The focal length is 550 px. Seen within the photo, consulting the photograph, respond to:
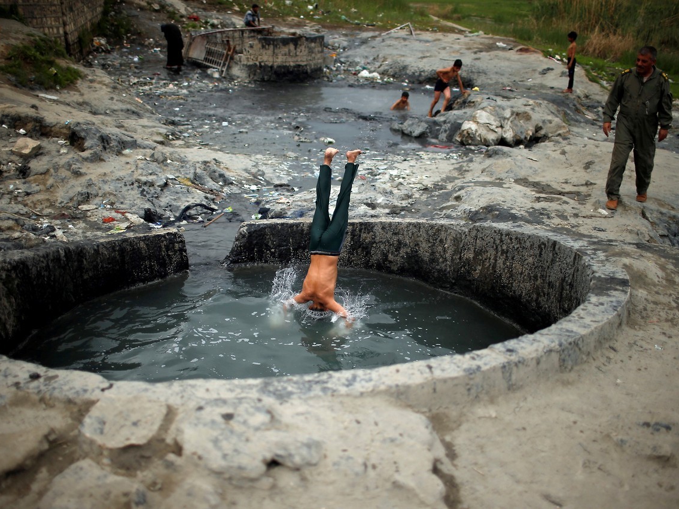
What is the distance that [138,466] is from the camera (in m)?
2.18

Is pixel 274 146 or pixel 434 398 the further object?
pixel 274 146

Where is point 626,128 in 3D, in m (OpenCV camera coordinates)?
(3.11, -1.36, 6.05)

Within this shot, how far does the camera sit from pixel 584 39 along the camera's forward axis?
18.6 meters

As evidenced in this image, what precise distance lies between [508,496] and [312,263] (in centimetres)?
291

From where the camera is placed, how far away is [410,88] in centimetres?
1605

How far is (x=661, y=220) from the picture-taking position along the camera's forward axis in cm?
617

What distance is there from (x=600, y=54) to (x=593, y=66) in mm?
1621

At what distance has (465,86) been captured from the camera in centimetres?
1575

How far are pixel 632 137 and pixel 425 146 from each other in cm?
472

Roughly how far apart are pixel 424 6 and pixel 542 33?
890cm

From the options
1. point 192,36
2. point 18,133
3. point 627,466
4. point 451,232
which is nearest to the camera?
point 627,466

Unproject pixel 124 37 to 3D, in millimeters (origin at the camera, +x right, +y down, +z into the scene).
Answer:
(-6384, -6416, 16275)

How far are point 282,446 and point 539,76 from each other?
590 inches

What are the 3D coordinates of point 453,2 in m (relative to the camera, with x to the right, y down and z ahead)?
(6.16, -13.62, 29.91)

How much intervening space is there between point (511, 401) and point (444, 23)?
23.1 metres

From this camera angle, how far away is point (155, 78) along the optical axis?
1408cm

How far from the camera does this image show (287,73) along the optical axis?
1585cm

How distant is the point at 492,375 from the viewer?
105 inches

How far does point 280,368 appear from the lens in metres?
4.15

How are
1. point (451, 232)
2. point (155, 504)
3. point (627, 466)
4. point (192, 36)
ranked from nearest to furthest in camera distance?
1. point (155, 504)
2. point (627, 466)
3. point (451, 232)
4. point (192, 36)

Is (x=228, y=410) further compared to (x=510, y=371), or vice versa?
(x=510, y=371)

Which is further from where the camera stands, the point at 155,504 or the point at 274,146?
the point at 274,146
